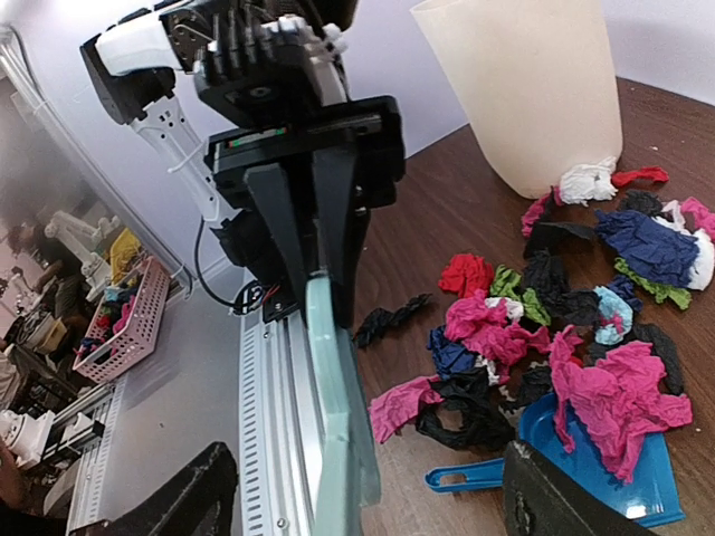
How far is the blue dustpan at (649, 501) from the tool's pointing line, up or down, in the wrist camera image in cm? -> Down: 13.1 cm.
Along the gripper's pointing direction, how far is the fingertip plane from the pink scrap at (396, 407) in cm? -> 18.9 cm.
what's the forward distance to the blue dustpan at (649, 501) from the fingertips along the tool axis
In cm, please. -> 3.1 cm.
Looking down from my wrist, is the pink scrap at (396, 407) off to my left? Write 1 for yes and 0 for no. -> 0
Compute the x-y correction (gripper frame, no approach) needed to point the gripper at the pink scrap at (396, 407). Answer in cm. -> Right: 2.8 cm and down: 16.4 cm.
